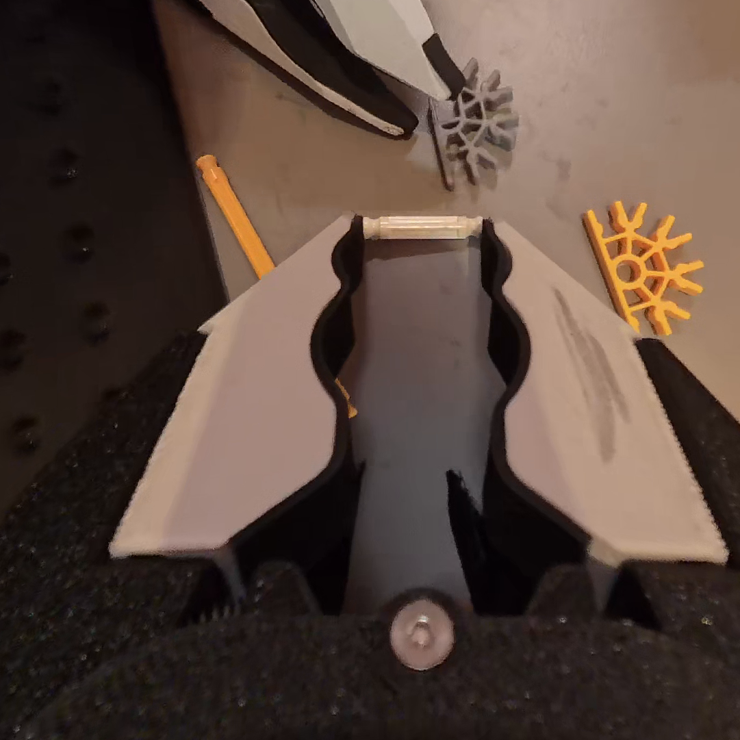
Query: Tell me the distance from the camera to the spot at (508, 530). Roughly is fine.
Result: Approx. 8 centimetres.
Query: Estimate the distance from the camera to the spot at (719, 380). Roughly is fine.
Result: Approx. 14 centimetres.
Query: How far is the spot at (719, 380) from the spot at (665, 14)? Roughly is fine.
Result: Approx. 11 centimetres.
